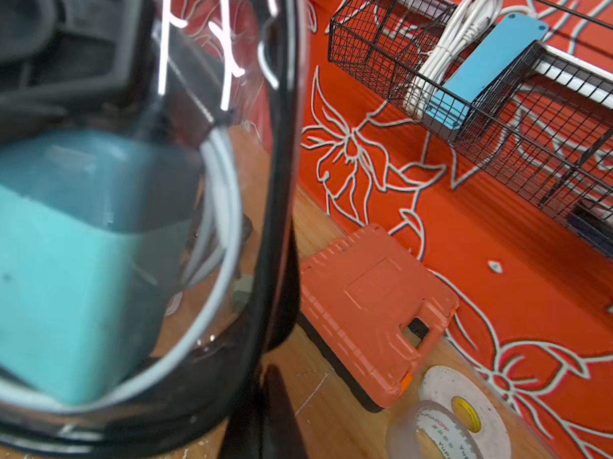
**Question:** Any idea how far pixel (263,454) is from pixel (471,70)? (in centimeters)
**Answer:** Best guess: 46.6cm.

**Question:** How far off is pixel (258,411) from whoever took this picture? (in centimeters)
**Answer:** Approximately 7.9cm.

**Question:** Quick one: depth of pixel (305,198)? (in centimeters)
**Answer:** Maybe 72.4cm.

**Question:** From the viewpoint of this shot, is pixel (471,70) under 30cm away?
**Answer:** no

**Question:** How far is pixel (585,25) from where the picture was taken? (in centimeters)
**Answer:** The camera is 44.0cm from pixel (585,25).

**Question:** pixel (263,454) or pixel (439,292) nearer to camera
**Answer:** Pixel (263,454), by the look of it.

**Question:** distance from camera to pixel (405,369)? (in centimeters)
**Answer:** 44.4cm, roughly.

